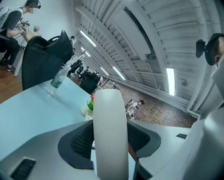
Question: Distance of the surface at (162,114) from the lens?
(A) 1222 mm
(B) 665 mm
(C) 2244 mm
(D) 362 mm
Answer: C

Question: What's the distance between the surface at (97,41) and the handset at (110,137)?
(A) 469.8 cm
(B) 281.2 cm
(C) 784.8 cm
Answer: A

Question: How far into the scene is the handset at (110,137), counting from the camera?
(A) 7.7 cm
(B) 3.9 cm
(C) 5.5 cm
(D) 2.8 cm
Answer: A

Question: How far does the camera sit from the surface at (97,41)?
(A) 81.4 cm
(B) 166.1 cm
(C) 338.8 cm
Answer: C

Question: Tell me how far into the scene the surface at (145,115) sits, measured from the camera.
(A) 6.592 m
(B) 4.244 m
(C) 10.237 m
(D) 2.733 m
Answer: D

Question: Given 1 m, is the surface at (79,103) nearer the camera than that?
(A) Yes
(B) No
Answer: A

